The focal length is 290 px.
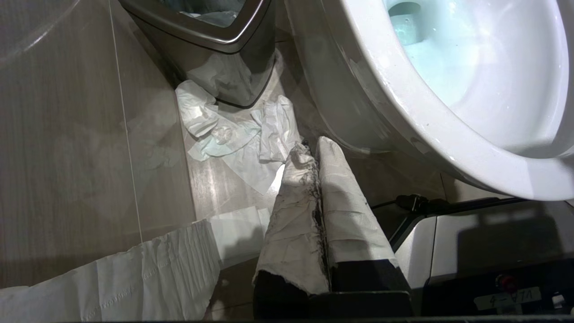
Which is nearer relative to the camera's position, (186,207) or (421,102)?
(421,102)

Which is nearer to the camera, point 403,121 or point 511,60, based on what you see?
point 403,121

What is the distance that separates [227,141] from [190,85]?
15.7 cm

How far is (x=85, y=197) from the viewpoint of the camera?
317 millimetres

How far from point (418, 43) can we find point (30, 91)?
0.563 metres

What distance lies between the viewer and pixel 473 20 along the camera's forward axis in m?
0.481

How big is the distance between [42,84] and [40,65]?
0.74 inches

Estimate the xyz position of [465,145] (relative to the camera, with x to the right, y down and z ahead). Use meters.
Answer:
(0.185, -0.023, 0.296)

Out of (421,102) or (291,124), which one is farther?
(291,124)

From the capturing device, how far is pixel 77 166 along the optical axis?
0.311 metres

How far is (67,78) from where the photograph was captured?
0.318 meters

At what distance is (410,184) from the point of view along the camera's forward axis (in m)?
0.724

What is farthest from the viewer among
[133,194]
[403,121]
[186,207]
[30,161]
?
[186,207]

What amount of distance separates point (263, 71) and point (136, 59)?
0.254 meters

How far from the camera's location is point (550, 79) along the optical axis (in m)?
0.398

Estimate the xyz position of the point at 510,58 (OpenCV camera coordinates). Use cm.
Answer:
(35.1, -17.1, 44.6)

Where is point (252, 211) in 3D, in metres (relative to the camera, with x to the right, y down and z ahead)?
(-0.080, 0.105, 0.694)

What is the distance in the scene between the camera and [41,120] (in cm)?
27.0

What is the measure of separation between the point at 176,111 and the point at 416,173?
0.613 metres

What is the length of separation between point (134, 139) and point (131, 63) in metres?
0.142

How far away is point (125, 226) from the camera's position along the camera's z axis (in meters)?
0.384

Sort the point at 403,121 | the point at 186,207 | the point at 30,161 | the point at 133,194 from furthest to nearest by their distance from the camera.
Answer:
the point at 186,207, the point at 133,194, the point at 403,121, the point at 30,161

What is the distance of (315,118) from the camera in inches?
29.09
